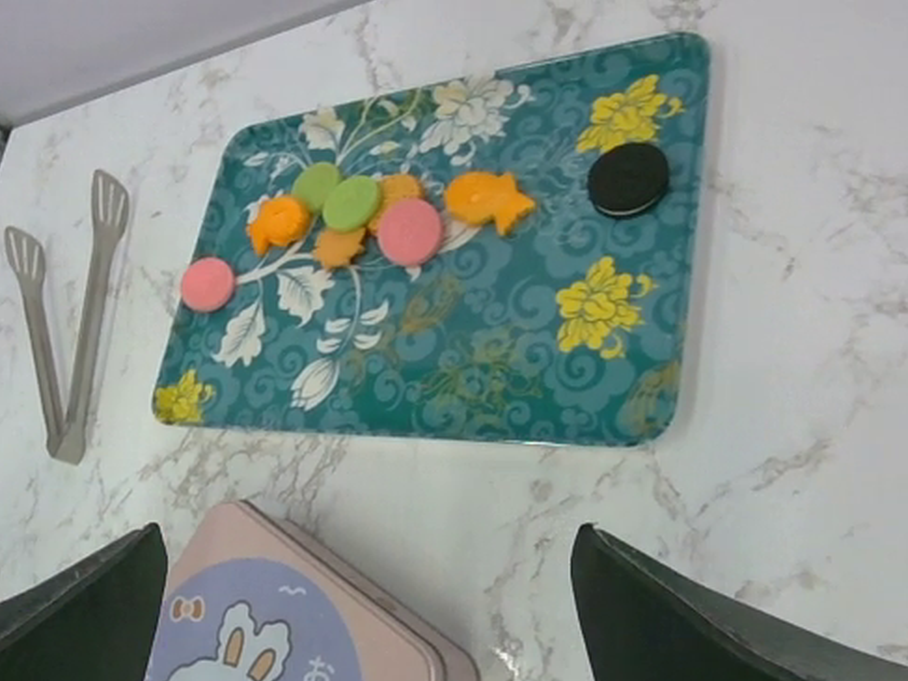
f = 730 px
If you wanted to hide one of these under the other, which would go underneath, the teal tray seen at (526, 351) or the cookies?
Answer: The cookies
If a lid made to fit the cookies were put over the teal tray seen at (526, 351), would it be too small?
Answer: Yes
